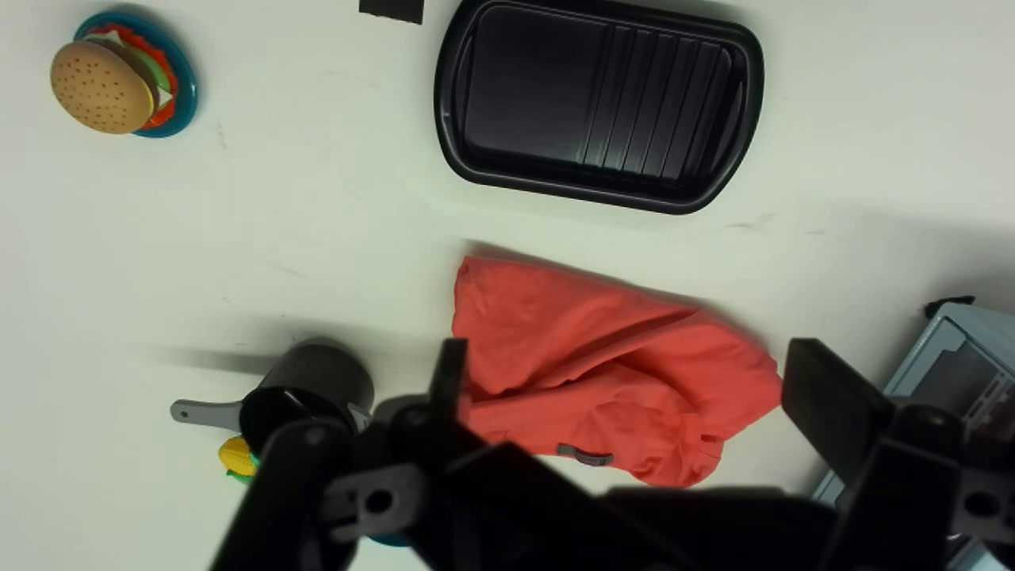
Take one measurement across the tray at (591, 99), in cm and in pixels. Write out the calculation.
Actual span ≈ 25.9 cm
Opposite edges: (434, 74), (755, 126)
Span in pixels = √((755 - 434)² + (126 - 74)²) = 325 px
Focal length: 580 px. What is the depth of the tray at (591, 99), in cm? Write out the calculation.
Depth = focal length × actual span / span in pixels = 580 × 25.9 / 325 = 46.2 cm
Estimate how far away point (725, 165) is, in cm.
48.2
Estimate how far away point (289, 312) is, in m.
0.60
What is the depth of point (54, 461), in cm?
70.9
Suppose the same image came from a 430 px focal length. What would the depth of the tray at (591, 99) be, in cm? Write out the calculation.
Depth = focal length × actual span / span in pixels = 430 × 25.9 / 325 = 34.3 cm
